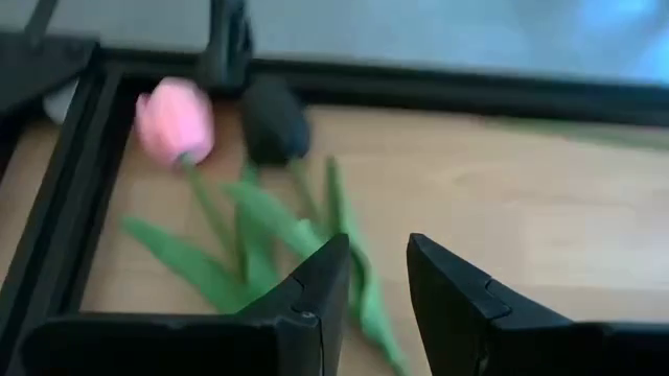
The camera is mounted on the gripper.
Q: In its own camera frame, must the tool tip rise or drop to point straight at the pink-headed tulip near [177, 120]?
A: up
Q: Tell me whether the dark-headed tulip near [273, 123] sits left of the fingers.
A: yes
Q: Question for the scene: gripper goes 0.2 m ahead in its facing direction — is the dark-headed tulip near [273, 123] still beyond it?
A: no
Q: Say whether the arm needs to shift left or right to align with the pink-headed tulip near [177, 120].
A: left
Q: How far is the pink-headed tulip near [177, 120] beyond where the jaws currently end, along the gripper axis?
A: 0.089 m
Q: Need the vertical delta between the gripper's pointing axis and the dark-headed tulip near [273, 123] in gripper coordinates.
A: up 0.027 m
